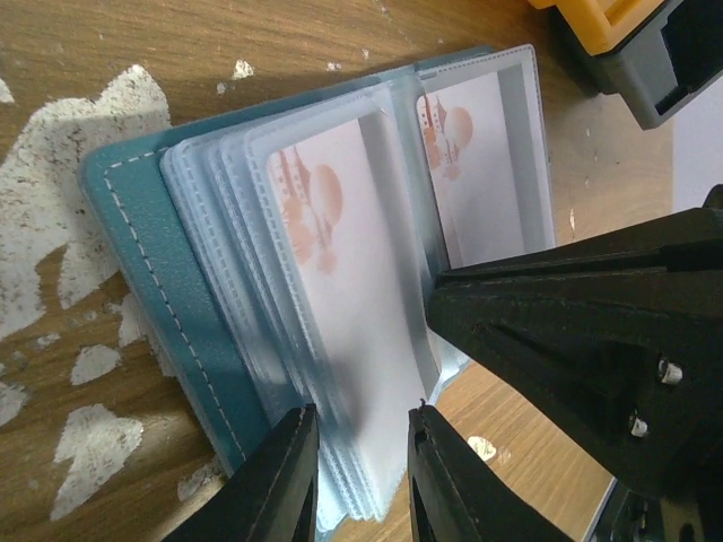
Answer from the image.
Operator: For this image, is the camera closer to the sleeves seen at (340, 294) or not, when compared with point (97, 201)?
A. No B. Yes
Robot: A
